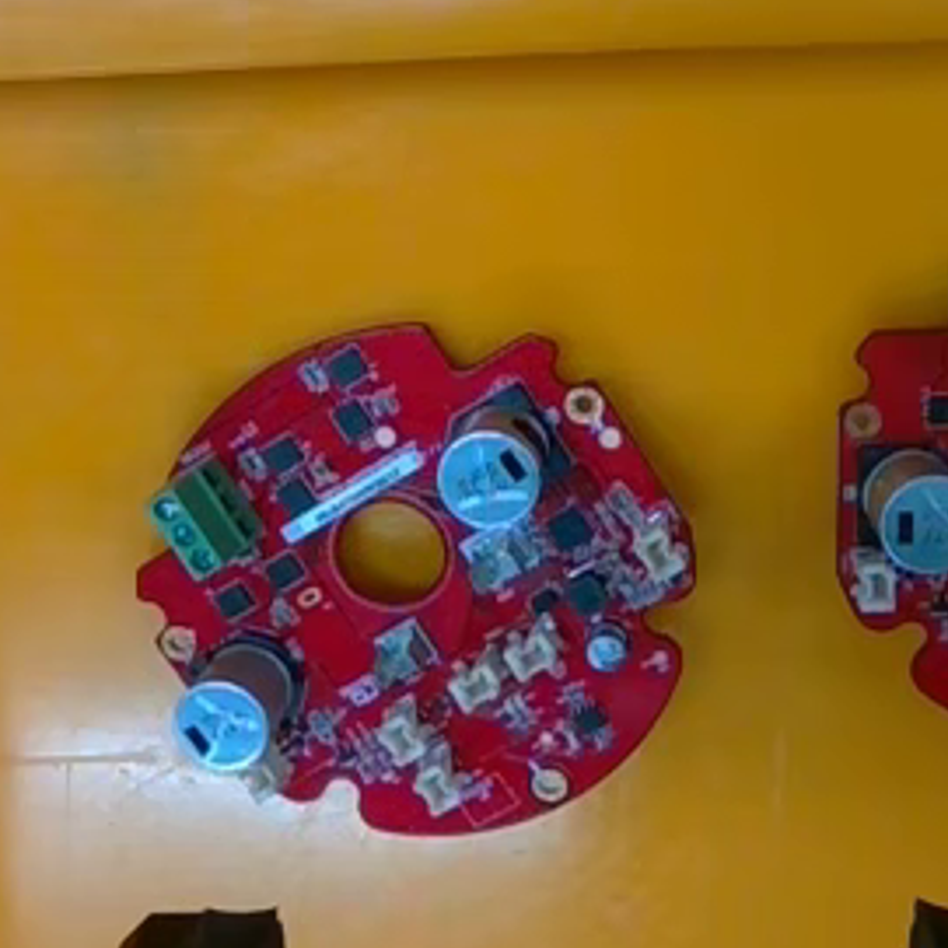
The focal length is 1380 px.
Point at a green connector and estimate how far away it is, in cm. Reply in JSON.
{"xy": [204, 519], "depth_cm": 22.1}
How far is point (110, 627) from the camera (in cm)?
24.6
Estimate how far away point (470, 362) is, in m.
0.229
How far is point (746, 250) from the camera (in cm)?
22.3
